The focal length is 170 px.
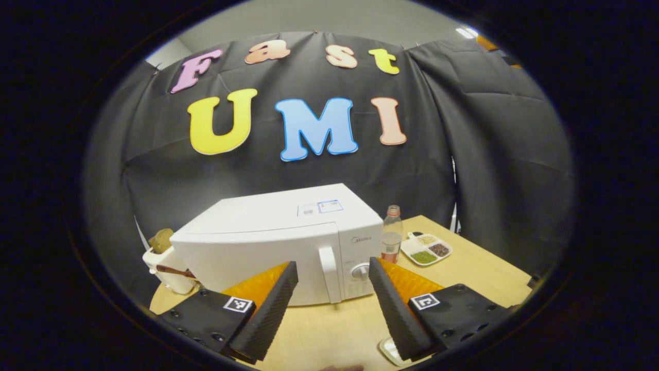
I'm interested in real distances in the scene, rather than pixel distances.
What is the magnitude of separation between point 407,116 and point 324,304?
105.9cm

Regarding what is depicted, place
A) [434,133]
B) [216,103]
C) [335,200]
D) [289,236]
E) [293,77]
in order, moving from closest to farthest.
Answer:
1. [289,236]
2. [335,200]
3. [216,103]
4. [293,77]
5. [434,133]

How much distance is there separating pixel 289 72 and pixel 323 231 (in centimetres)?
84.0

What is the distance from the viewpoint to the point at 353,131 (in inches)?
29.23

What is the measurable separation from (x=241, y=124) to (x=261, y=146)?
0.15 m

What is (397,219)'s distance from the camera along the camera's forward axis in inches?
14.54

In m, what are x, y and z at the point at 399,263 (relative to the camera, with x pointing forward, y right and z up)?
(0.439, 0.221, -0.277)

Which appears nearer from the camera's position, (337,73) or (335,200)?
(335,200)

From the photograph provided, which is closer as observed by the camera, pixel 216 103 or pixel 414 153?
pixel 216 103

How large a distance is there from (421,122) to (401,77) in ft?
1.31

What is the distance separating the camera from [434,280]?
0.32 m

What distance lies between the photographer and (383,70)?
0.74 meters

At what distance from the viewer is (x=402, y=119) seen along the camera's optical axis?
2.622 ft

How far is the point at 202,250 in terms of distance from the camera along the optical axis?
0.22 m

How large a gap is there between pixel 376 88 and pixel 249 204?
0.91m

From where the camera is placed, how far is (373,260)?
0.14 metres

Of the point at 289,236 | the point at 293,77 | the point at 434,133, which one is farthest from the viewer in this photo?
the point at 434,133

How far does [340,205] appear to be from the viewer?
337 mm

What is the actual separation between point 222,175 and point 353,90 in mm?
795

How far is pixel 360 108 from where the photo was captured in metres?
0.73

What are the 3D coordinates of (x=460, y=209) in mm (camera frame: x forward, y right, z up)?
(759, 793, -156)

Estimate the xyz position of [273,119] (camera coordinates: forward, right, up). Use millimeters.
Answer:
(630, -247, 335)

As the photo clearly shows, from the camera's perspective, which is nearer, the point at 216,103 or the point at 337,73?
the point at 216,103
